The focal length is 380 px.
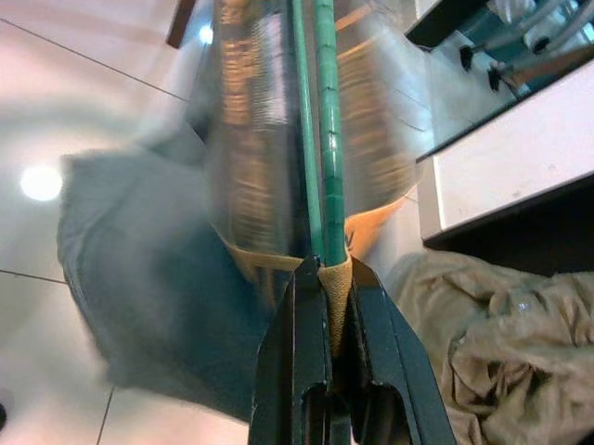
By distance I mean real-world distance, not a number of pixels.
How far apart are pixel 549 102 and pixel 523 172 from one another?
22.0 centimetres

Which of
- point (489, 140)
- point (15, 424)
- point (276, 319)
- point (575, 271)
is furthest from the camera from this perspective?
point (489, 140)

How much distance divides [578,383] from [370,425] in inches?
36.13

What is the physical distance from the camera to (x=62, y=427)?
0.691 metres

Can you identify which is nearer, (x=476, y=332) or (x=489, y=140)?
(x=476, y=332)

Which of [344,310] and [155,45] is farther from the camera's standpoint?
[155,45]

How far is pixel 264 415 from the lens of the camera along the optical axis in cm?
6.5

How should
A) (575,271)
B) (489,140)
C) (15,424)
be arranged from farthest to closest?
(489,140)
(575,271)
(15,424)

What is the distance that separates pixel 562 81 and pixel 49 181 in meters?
1.368

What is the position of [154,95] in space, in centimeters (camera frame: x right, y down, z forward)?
(-38.5, -33.6, 100.9)

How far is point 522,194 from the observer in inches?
42.33

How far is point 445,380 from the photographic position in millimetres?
818

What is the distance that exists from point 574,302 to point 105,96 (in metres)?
1.189

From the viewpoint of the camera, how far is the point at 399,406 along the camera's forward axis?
63 millimetres

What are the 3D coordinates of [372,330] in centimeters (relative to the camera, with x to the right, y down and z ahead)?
(1.5, 2.2, 7.3)

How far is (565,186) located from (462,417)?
2.120ft

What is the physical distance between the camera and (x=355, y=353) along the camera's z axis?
2.84 inches

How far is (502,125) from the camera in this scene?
121.0 centimetres

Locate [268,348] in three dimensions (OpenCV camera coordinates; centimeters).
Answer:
(-0.6, 2.5, 7.3)

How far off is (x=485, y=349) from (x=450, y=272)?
0.265 meters

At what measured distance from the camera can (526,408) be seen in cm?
74.3

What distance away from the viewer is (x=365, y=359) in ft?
0.225

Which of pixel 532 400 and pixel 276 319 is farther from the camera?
pixel 532 400
